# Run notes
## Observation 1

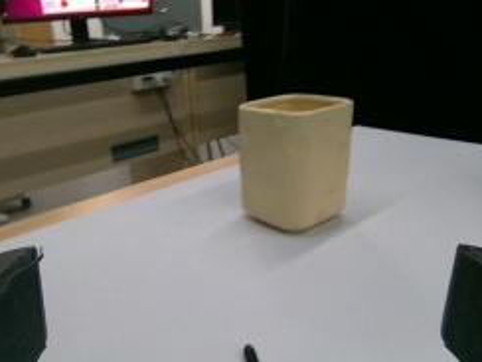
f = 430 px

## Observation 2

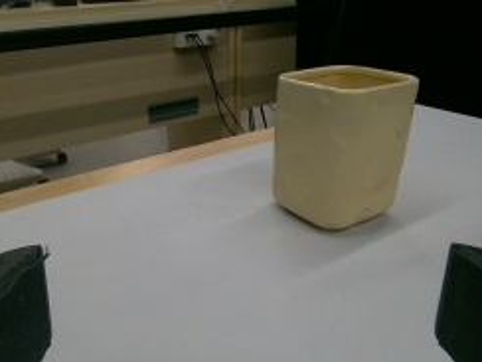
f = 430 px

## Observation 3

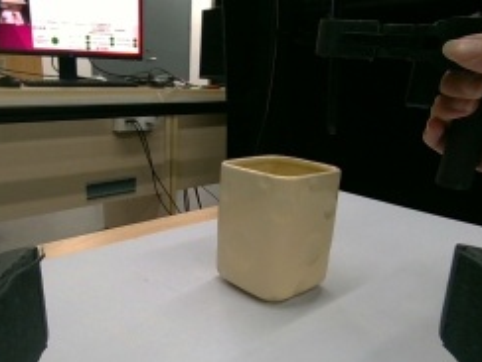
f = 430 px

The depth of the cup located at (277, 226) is 33.3 centimeters.
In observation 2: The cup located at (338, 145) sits 29.7 centimeters from the camera.
